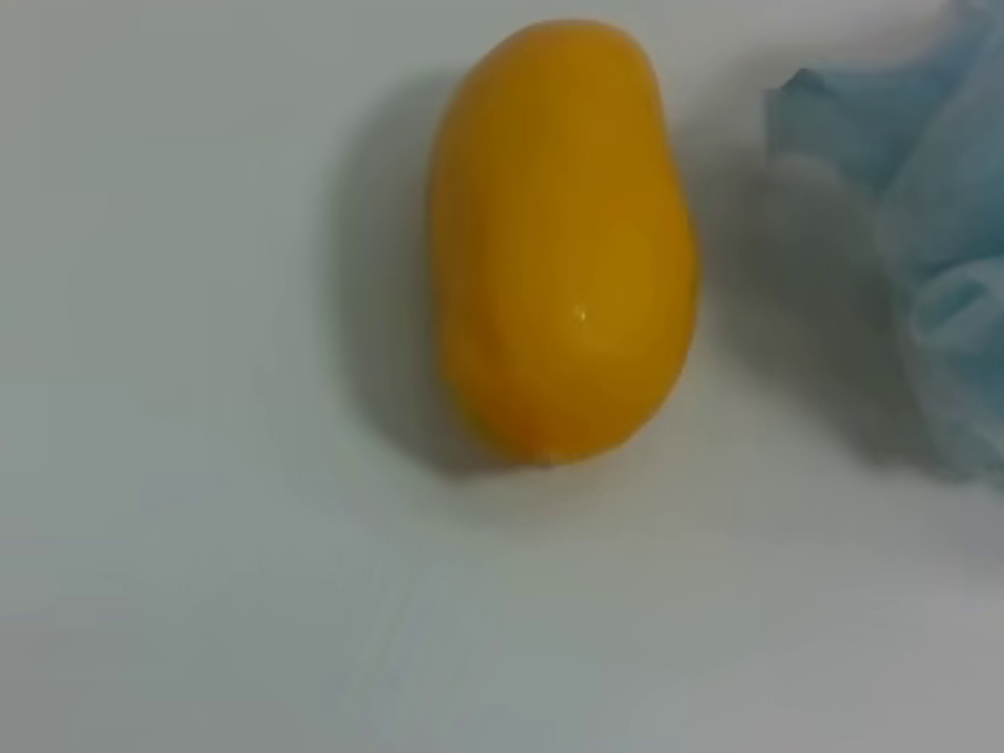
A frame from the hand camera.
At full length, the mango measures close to 83 millimeters.
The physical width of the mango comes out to 48 millimeters.
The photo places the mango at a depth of 295 millimeters.
